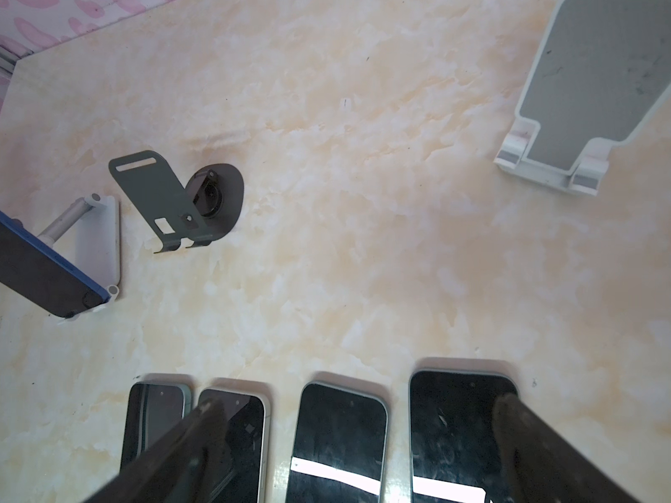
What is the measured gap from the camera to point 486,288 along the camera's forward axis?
0.653 feet

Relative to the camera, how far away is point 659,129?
17.8 centimetres

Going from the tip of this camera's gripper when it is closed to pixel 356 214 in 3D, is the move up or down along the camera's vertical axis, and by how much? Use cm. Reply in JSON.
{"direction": "up", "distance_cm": 8.2}

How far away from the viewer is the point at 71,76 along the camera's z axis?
1.571 feet

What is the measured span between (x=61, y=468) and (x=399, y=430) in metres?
0.36

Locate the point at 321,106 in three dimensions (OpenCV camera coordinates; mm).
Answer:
(-13, -138, 289)

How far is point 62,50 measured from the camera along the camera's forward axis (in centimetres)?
50.8

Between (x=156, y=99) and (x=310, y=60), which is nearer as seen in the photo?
(x=310, y=60)

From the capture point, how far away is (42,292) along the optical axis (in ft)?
1.01

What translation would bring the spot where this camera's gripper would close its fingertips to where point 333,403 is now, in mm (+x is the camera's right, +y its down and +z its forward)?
(-7, 57, 120)

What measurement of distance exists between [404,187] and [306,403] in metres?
0.18

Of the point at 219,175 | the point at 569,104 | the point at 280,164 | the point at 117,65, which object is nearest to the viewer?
the point at 569,104

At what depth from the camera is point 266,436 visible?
235mm

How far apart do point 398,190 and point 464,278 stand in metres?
0.09

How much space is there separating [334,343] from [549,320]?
158 millimetres

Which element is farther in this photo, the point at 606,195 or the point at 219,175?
the point at 219,175

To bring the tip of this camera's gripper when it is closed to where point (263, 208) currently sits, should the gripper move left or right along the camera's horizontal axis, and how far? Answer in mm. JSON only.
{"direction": "left", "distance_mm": 78}

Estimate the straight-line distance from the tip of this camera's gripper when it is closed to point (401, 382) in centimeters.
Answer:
12.9

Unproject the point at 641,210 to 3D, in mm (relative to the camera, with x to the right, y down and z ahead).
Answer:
(206, -26, 173)

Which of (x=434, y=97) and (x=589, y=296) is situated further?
(x=434, y=97)

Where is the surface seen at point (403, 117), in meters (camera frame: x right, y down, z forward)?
(0.063, -0.114, 0.253)

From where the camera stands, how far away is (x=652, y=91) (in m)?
0.13

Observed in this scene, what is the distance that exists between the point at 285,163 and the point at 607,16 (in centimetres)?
24.4

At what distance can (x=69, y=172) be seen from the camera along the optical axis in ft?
1.39

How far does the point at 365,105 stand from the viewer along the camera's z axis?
27.0 cm

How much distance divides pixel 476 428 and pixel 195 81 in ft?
1.47

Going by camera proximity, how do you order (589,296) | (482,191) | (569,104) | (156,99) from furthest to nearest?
1. (156,99)
2. (482,191)
3. (589,296)
4. (569,104)
